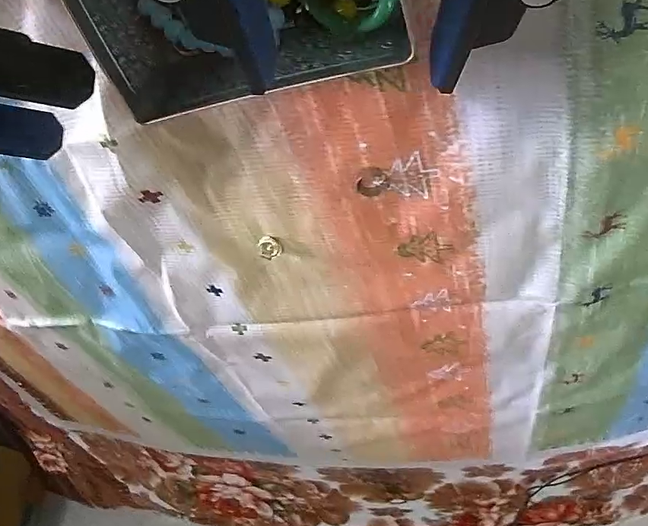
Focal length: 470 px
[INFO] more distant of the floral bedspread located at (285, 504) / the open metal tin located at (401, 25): the floral bedspread
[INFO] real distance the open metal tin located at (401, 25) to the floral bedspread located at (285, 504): 99 centimetres
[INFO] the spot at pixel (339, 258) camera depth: 37 centimetres
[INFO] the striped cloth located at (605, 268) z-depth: 33 centimetres
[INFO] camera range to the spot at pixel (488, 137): 26 centimetres
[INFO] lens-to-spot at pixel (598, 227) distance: 30 centimetres
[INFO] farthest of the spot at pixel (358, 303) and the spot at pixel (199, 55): the spot at pixel (358, 303)
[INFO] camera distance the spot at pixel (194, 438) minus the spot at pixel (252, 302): 35 centimetres
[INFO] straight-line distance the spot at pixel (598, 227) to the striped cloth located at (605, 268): 5 centimetres
